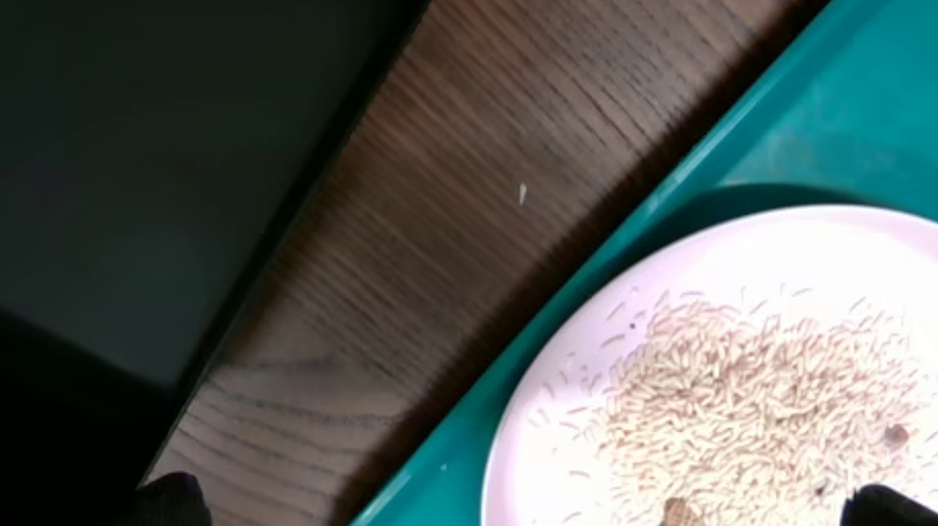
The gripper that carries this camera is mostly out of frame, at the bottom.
the large pale pink-white round plate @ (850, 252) ahead of fingertips along the gripper's pointing direction (cm) = 10
the large pale pink-white round plate side relative to gripper (left/right) = right
